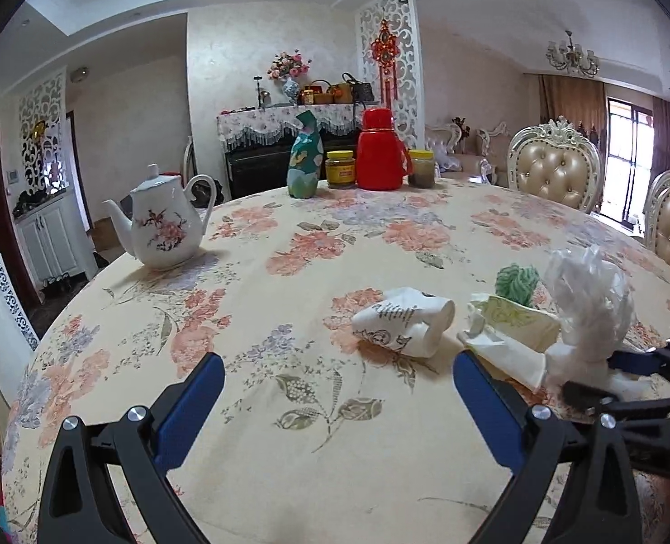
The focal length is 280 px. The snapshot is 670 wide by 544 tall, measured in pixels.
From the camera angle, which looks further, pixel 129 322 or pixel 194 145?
pixel 194 145

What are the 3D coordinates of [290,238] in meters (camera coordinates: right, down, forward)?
(-0.076, -0.056, 0.469)

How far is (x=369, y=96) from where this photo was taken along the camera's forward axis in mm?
2376

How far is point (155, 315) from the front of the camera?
0.290m

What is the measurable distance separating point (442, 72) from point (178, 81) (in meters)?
3.325

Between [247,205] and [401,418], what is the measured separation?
2.202 ft

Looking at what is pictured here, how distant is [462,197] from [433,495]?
0.711 meters

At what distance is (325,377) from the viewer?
0.686 feet

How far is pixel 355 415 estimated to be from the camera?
175 mm

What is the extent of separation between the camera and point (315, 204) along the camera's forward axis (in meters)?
0.655

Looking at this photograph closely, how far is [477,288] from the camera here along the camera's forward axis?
0.996ft

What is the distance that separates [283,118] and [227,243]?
2084 mm

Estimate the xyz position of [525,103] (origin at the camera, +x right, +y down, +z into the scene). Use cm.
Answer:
(363.8, -327.3, 367.9)

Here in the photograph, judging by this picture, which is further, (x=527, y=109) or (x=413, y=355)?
(x=527, y=109)

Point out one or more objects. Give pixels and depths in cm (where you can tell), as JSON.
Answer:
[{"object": "crumpled printed paper", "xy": [404, 321], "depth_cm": 20.7}, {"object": "green wrapped bottle", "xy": [304, 160], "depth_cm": 68.1}, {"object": "yellow-green paper", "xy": [517, 319], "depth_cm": 18.6}, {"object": "green wad", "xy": [517, 282], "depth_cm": 19.6}, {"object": "red thermos", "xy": [381, 151], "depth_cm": 71.1}, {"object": "bag", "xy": [589, 296]}]

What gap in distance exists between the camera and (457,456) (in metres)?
0.135

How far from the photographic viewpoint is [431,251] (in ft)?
1.309

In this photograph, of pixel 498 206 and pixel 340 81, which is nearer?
pixel 498 206
